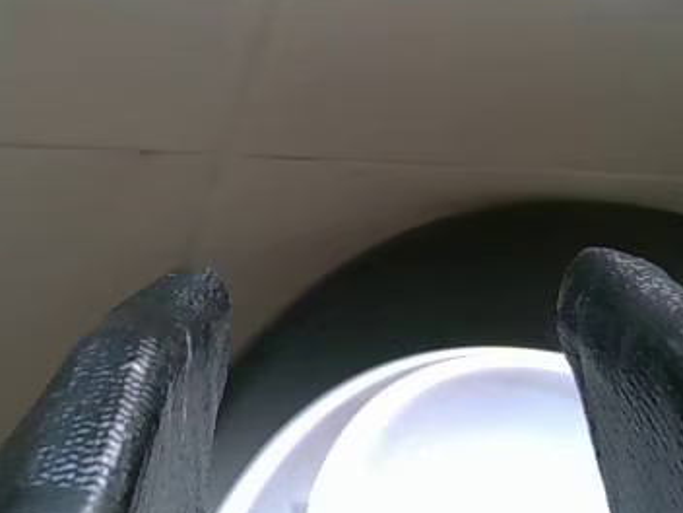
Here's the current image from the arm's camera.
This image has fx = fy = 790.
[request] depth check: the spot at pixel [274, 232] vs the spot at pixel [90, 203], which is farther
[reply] spot at pixel [274, 232]
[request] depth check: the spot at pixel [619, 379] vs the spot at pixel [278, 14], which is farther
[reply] spot at pixel [278, 14]
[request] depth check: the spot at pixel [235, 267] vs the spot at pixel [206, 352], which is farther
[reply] spot at pixel [235, 267]
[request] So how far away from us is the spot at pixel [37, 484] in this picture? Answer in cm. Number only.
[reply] 6.1
